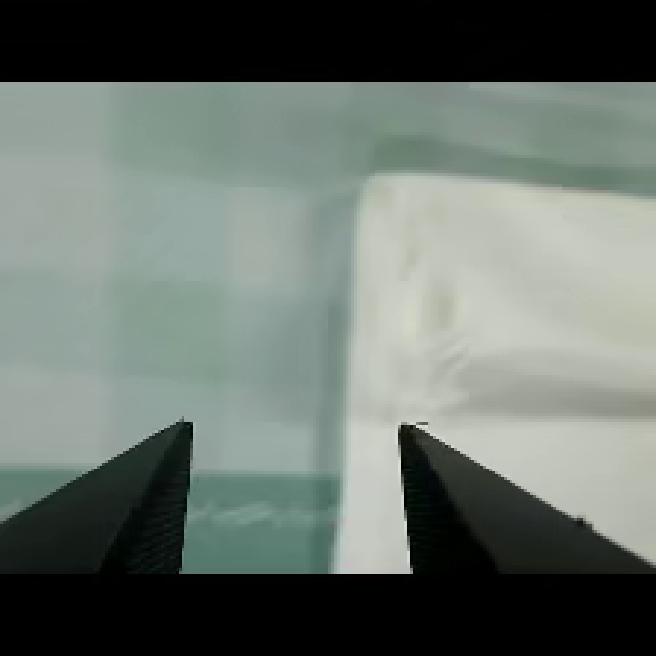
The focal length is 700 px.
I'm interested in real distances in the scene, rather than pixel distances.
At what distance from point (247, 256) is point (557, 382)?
148 millimetres

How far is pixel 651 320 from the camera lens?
312mm

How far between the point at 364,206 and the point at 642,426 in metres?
0.173

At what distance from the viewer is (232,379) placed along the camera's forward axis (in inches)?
10.33

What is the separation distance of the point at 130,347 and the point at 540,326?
16.7 centimetres

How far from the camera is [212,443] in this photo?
0.266 m

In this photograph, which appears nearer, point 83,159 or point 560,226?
point 83,159

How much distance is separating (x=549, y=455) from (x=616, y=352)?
5.4 centimetres

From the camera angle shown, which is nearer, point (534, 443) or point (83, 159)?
point (83, 159)

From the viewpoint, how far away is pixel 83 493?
8.6 cm

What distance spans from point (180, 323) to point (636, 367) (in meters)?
0.204

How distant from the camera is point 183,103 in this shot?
23.5cm

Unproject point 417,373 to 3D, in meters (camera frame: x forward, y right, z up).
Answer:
(0.284, 0.045, -0.014)

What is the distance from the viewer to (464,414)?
295mm

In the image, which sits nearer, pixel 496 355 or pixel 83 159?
pixel 83 159

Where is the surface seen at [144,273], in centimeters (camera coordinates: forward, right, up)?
(24.4, -5.6, 2.3)

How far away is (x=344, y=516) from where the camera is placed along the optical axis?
0.292 metres

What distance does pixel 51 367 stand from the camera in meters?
0.243

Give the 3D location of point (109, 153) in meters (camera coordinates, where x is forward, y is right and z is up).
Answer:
(0.231, -0.064, 0.061)

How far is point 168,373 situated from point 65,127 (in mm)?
90

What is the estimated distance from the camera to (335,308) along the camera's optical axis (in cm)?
26.7
